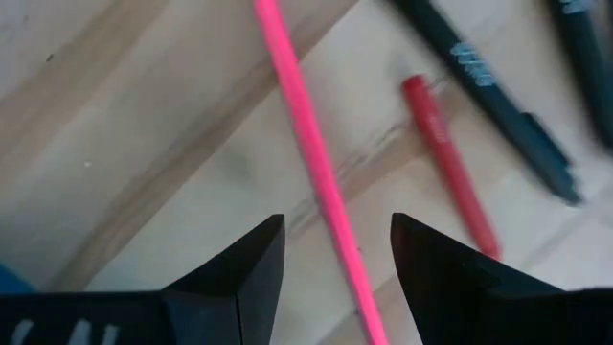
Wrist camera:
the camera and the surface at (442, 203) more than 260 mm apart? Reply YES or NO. NO
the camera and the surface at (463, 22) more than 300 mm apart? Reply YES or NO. NO
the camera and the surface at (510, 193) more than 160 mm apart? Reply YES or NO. NO
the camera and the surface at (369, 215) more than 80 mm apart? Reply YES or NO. YES
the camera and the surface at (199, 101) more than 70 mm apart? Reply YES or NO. YES
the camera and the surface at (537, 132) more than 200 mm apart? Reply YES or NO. NO
